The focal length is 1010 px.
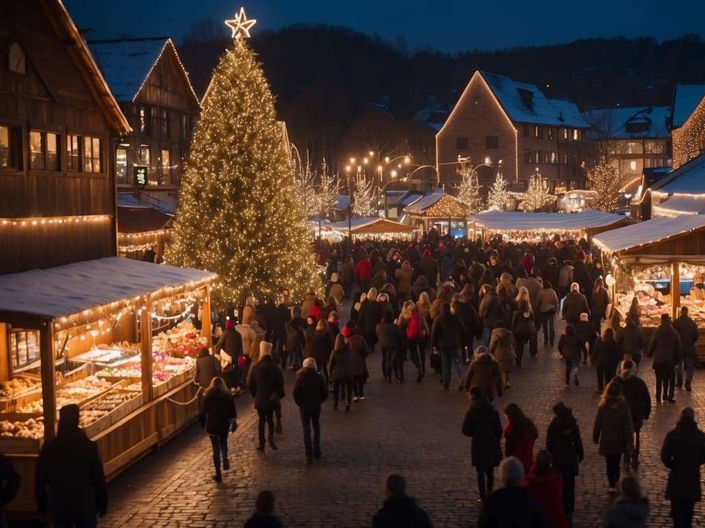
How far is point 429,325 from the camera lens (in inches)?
820

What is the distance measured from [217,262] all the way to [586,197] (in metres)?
49.8

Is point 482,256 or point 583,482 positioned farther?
point 482,256

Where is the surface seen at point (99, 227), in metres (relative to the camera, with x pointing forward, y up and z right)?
(16.95, 0.62, -4.22)

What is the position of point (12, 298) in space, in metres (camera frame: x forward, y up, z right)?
(11.74, -0.40, -3.92)

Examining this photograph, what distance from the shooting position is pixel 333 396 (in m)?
17.6

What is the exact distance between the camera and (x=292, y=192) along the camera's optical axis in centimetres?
2500

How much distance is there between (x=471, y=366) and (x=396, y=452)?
160 cm

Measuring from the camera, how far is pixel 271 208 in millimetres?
24173

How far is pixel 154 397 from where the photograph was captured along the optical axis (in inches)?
559

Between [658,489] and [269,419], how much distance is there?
17.0 ft

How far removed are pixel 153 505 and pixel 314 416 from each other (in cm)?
259

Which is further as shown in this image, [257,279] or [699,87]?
[699,87]

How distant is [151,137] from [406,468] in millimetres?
29204

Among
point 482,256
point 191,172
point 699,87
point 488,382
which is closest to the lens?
point 488,382

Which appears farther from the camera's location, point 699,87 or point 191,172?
point 699,87

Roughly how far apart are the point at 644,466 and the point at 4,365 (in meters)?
8.43

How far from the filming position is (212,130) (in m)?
23.8

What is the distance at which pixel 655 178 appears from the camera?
58.2m

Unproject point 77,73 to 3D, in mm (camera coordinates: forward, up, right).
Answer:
(16105, 3019, -4360)

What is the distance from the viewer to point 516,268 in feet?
89.5

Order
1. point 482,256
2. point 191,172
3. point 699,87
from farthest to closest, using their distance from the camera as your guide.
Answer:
1. point 699,87
2. point 482,256
3. point 191,172

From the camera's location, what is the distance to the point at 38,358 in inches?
580
